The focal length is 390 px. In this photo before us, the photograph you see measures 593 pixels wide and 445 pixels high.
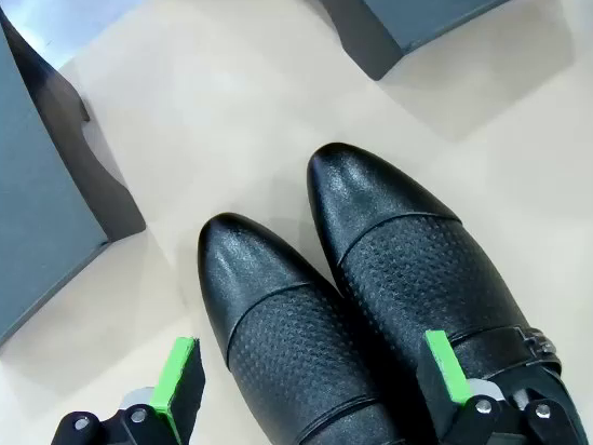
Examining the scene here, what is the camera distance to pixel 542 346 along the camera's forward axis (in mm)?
157

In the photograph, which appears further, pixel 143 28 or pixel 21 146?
pixel 143 28

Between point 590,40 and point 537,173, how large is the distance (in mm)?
154

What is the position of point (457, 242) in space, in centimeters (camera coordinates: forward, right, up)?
(20.4, 8.9, -1.1)

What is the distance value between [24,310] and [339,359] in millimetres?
212

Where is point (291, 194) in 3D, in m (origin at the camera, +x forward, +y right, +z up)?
(0.267, -0.004, 0.019)

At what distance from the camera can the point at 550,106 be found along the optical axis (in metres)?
0.248

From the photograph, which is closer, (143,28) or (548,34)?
(548,34)

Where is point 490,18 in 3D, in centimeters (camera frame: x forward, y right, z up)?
(26.5, 15.8, 17.0)

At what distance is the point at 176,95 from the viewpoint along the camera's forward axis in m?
0.293

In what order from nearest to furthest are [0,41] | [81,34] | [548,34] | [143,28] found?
1. [0,41]
2. [548,34]
3. [143,28]
4. [81,34]

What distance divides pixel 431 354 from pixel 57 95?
30.9cm

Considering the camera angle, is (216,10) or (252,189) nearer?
(252,189)

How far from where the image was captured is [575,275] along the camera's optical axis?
0.746 feet

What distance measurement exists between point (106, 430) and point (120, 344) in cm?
20.2

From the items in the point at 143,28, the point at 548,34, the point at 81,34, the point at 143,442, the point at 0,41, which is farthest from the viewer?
the point at 81,34

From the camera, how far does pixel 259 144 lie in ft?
0.904

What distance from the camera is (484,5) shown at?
20.6 cm

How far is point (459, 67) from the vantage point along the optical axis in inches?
10.33

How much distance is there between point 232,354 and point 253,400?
29 millimetres

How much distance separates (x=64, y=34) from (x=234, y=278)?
1826 mm

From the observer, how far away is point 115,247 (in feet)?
0.922

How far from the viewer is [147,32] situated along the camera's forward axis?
310 mm
